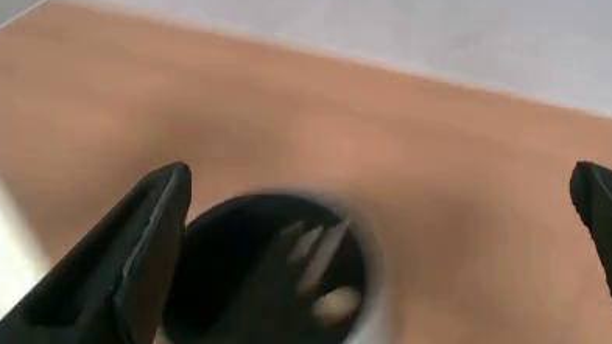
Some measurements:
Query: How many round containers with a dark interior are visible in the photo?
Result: There is one round container with a dark interior.
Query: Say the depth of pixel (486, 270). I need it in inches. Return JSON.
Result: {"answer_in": 21}
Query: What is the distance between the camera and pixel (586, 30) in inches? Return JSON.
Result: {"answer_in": 23}
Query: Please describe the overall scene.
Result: A round, cup-like container with a dark interior and a pale exterior stands on a light brown surface, with some pale shapes visible inside it. Black gripper fingers appear at the left and right edges of the view, and a pale grey area lies beyond the surface. The image is noticeably blurred.
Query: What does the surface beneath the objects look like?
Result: The surface is light brown and resembles wood.
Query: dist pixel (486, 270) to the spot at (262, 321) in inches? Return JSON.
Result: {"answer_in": 13}
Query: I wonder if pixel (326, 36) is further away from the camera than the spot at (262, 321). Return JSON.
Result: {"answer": true}
